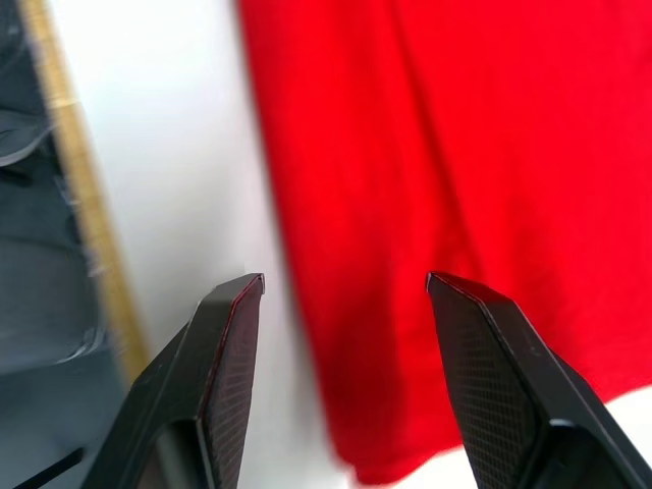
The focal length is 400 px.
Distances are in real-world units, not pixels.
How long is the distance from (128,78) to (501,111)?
0.112 meters

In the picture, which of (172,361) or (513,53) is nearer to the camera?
(172,361)

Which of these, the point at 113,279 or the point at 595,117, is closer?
the point at 113,279

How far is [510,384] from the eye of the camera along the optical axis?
0.062m

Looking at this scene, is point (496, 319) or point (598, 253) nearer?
point (496, 319)

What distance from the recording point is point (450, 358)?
0.086 meters

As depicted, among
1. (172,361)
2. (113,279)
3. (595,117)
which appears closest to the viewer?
(172,361)

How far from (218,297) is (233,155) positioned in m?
0.048

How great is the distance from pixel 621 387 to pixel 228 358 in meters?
0.123

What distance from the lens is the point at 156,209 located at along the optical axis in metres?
0.105

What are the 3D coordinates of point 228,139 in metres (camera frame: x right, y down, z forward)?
(-0.028, -0.029, 0.112)

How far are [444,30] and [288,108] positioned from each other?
6.1cm

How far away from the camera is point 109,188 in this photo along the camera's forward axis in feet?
0.341

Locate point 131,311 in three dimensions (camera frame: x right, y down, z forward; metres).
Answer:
(-0.049, 0.017, 0.099)

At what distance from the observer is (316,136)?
0.119 metres

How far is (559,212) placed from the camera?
0.409ft

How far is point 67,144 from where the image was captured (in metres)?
0.104

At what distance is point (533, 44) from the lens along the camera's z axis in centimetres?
13.3

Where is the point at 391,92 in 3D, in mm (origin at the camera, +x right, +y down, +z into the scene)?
(20, -48, 128)

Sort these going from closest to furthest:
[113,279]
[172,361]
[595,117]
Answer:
1. [172,361]
2. [113,279]
3. [595,117]

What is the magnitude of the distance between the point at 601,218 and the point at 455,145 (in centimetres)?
5.4

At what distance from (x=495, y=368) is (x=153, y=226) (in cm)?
8.6

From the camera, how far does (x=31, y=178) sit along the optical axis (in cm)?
76.4
